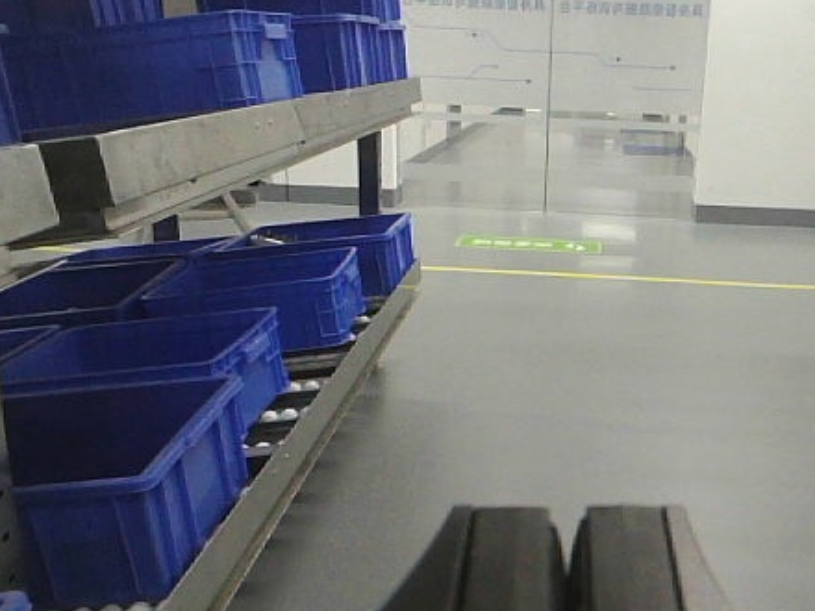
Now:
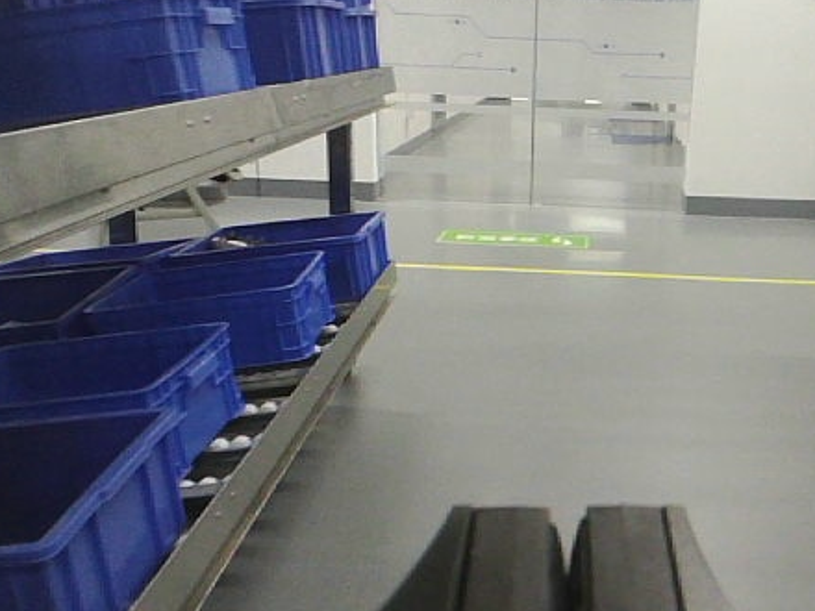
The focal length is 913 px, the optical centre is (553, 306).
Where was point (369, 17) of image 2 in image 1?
[399, 31]
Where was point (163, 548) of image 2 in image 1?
[231, 497]
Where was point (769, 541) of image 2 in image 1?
[770, 518]
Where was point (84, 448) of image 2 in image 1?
[159, 411]
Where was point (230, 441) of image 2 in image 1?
[279, 413]
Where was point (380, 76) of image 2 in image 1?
[409, 87]
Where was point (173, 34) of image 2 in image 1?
[238, 47]
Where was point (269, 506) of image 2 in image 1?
[310, 478]
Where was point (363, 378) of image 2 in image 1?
[390, 370]
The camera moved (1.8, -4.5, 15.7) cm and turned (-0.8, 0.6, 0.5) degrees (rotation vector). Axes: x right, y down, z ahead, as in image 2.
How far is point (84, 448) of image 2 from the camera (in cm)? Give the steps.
Same point in image 1: (159, 411)
Lens distortion: small
Without the rotation = (159, 411) rotated by (0.8, -0.6, -0.5) degrees = (149, 402)
Disparity in x = 149 − 84 = 65 px
Pixels from centre = 149 − 553 = -404 px
Depth = (focal length × move right − pixels from centre × move ahead) / disparity = (913 × 1.8 − (-404) × 15.7) / 65 = (1643.4 − (-6342.8)) / 65 = 7986.2 / 65 = 122.9 cm
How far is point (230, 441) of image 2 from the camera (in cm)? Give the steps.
Same point in image 1: (279, 413)
Lens distortion: small
Without the rotation = (279, 413) rotated by (0.8, -0.6, -0.5) degrees = (270, 403)
Disparity in x = 270 − 230 = 40 px
Pixels from centre = 270 − 553 = -283 px
Depth = (focal length × move right − pixels from centre × move ahead) / disparity = (913 × 1.8 − (-283) × 15.7) / 40 = (1643.4 − (-4443.1)) / 40 = 6086.5 / 40 = 152.2 cm
